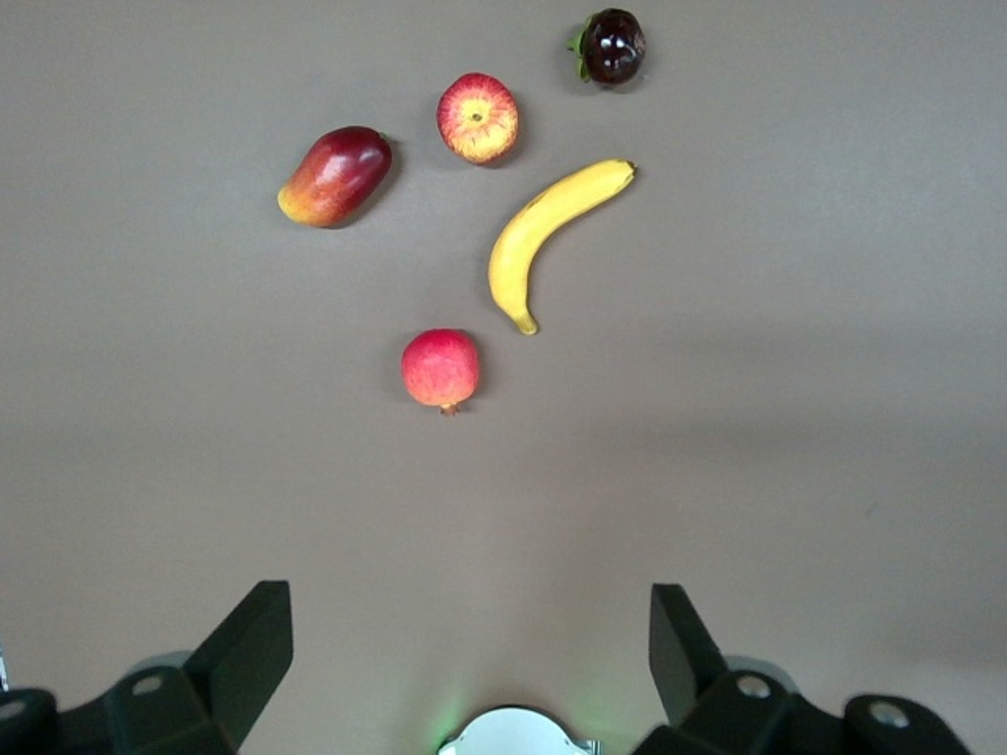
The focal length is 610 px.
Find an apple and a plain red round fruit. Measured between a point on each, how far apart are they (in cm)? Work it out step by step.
Apple: at (477, 109), depth: about 53.6 cm
Plain red round fruit: at (438, 357), depth: about 58.7 cm
Offset across the image: about 22.1 cm
Depth offset = 58.7 - 53.6 = 5.1 cm
Straight-line distance = sqrt(offset across the image^2 + depth offset^2) = sqrt(22.1^2 + 5.1^2) = 22.7 cm
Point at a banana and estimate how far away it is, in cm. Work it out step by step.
Location: (578, 192)
Edges: (502, 309), (593, 164)
Apparent size = sqrt((593 - 502)^2 + (309 - 164)^2) = 171 px
Physical size: about 16.2 cm
Distance = focal length * physical size / apparent size = 610 * 16.2 / 171 = 57.8 cm
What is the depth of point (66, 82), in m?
0.616
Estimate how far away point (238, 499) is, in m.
0.703
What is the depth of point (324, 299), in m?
0.646
